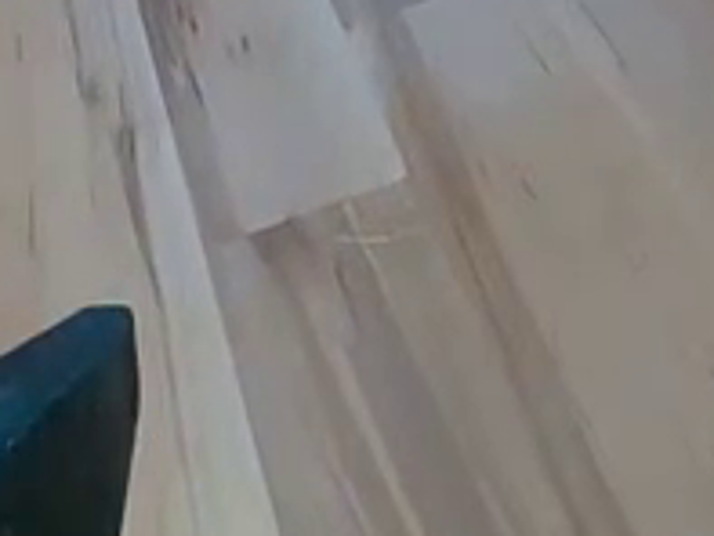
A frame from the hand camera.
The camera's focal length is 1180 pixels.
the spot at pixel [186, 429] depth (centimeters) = 21.3
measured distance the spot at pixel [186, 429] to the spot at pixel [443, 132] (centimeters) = 8.1
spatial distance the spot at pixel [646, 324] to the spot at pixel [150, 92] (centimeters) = 12.6
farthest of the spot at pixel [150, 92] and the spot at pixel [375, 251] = spot at pixel [150, 92]
